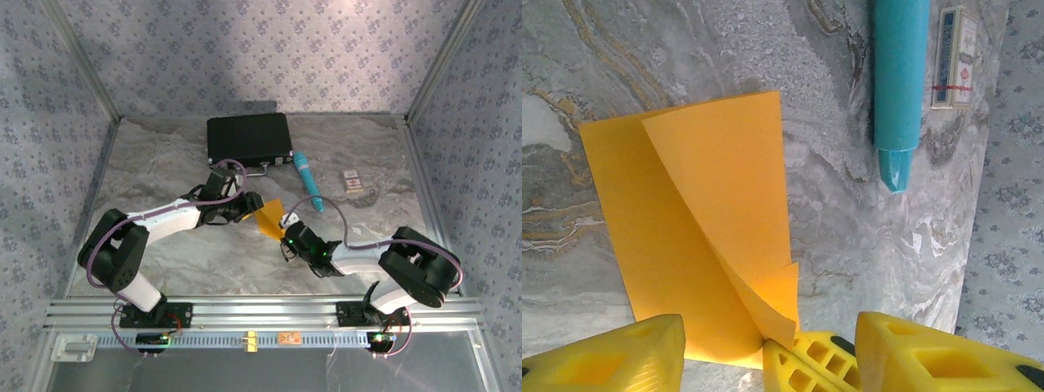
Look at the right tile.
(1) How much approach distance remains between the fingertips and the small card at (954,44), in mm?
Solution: Close to 287 millimeters.
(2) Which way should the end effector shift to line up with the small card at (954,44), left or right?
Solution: Going by the photo, right.
